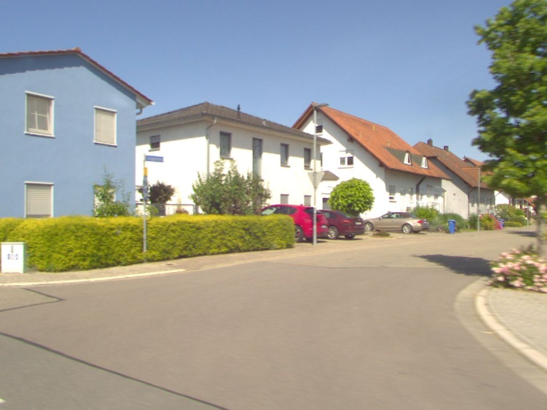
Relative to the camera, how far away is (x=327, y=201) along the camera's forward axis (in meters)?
30.8

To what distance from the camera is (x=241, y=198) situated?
52.9 ft

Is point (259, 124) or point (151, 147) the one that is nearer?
point (151, 147)

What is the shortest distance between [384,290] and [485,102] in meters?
4.40

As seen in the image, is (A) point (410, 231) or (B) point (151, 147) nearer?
(B) point (151, 147)

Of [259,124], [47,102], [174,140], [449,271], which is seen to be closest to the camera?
[449,271]

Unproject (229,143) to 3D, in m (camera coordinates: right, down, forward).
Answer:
(-2.31, -3.06, 23.33)

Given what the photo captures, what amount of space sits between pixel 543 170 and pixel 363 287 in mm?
3933

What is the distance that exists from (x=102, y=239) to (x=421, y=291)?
23.4 feet

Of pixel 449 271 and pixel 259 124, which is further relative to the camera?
pixel 259 124

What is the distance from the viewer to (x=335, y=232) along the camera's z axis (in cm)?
2236

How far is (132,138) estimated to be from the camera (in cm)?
1772

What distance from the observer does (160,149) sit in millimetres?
23996

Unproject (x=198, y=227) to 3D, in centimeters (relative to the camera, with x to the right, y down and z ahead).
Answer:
(-217, 63, 1299)

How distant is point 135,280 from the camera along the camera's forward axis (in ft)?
31.9

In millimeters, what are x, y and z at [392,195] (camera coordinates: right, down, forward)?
(9559, -719, 37007)

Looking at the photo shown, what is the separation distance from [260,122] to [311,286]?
21.8 metres

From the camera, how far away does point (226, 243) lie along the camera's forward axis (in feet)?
45.8

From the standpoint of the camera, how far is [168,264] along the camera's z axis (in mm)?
12083

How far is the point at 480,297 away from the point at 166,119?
2167 cm

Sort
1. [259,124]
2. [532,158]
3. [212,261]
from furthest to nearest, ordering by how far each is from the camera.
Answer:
[259,124], [212,261], [532,158]

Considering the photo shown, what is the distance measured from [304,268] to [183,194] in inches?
480

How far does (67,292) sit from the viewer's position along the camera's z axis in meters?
8.11
